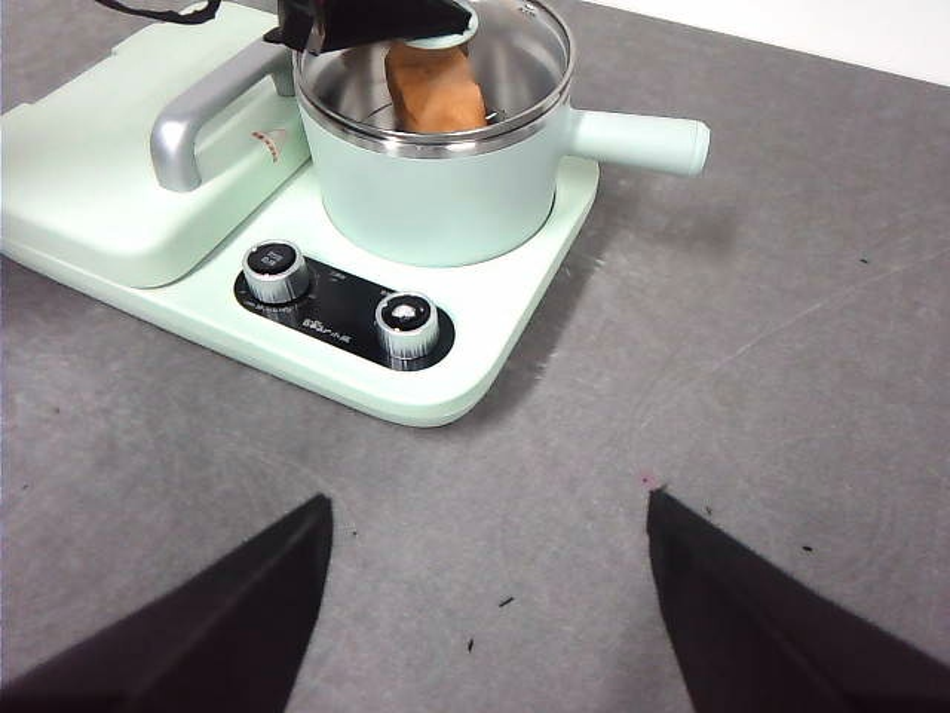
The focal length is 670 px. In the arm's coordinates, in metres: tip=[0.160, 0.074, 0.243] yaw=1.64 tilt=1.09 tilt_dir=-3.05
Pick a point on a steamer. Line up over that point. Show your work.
Steamer: pixel (446, 187)
Where the gripper would land: below the image
Gap right in the image ≈ -0.026 m
Gap up in the image ≈ 0.240 m
Image right, in the arm's axes = (cos(yaw), sin(yaw)) = (cos(1.64), sin(1.64)) = (-0.069, 0.998)
Image up, in the arm's axes = (-sin(yaw), cos(yaw)) = (-0.998, -0.069)
Move = gap right * image right + gap up * image up = -0.026 * (-0.069, 0.998) + 0.240 * (-0.998, -0.069) = (-0.238, -0.043) m
Target = tip + move = (0.160, 0.074) + (-0.238, -0.043) = (-0.078, 0.031) m
Distance to move = sqrt((-0.238)^2 + (-0.043)^2) = 0.242 m
Lined up before moving (within 0.02 m)? 0.242 >= 0.02, so no
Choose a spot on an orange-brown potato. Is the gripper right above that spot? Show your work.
Orange-brown potato: pixel (437, 85)
Where the gripper would land: below the image
Gap right in the image ≈ -0.033 m
Gap up in the image ≈ 0.302 m
Image right, in the arm's axes = (cos(yaw), sin(yaw)) = (cos(1.64), sin(1.64)) = (-0.069, 0.998)
Image up, in the arm's axes = (-sin(yaw), cos(yaw)) = (-0.998, -0.069)
Move = gap right * image right + gap up * image up = -0.033 * (-0.069, 0.998) + 0.302 * (-0.998, -0.069) = (-0.299, -0.054) m
Target = tip + move = (0.160, 0.074) + (-0.299, -0.054) = (-0.139, 0.020) m
Distance to move = sqrt((-0.299)^2 + (-0.054)^2) = 0.304 m
Lined up (within 0.02 m)? 0.304 >= 0.02, so no
